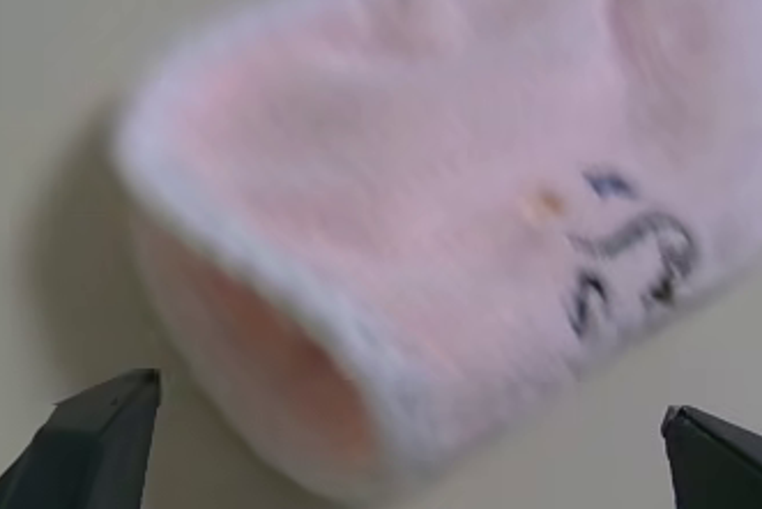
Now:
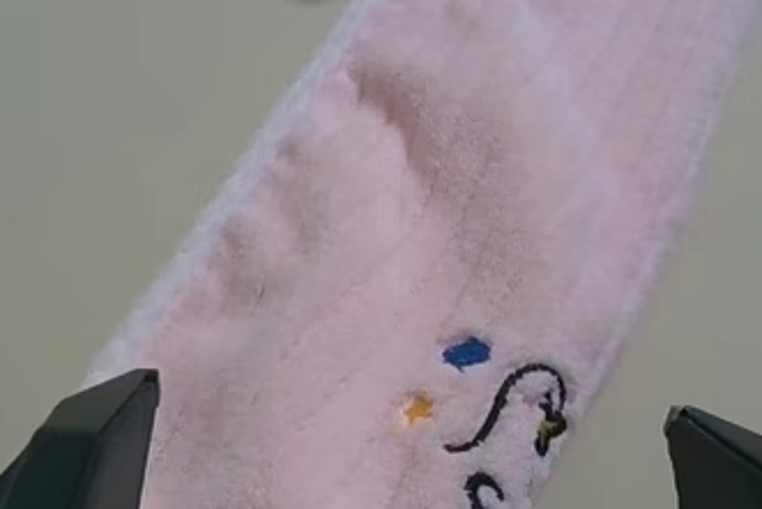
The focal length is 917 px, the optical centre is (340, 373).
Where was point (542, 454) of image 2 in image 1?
[646, 308]
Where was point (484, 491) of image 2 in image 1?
[592, 294]
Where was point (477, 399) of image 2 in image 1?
[612, 220]
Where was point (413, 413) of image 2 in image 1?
[541, 208]
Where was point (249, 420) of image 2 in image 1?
[368, 145]
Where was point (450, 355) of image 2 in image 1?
[592, 182]
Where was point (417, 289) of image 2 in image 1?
[577, 117]
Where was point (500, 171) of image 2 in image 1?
[693, 59]
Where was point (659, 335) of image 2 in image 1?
out of view
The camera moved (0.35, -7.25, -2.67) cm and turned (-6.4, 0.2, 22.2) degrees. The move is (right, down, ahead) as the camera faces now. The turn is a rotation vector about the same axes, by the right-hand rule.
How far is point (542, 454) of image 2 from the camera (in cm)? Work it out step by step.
In image 1: (646, 308)
Lens distortion: small
Corrected for the turn = (646, 308) rotated by (6.4, -0.2, -22.2) degrees = (581, 93)
Parallax in y = 93 - 454 = -361 px
Pixels from centre = 93 - 373 = -280 px
Depth = (focal length * move down - pixels from centre * move ahead) / parallax = (917 * (-7.25) - (-280) * (-2.67)) / (-361) = (-6648.25 - 747.6) / (-361) = -7395.85 / (-361) = 20.5 cm
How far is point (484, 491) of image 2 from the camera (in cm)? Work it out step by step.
In image 1: (592, 294)
Lens distortion: small
Corrected for the turn = (592, 294) rotated by (6.4, -0.2, -22.2) degrees = (525, 101)
Parallax in y = 101 - 491 = -390 px
Pixels from centre = 101 - 373 = -272 px
Depth = (focal length * move down - pixels from centre * move ahead) / parallax = (917 * (-7.25) - (-272) * (-2.67)) / (-390) = (-6648.25 - 726.24) / (-390) = -7374.49 / (-390) = 18.9 cm
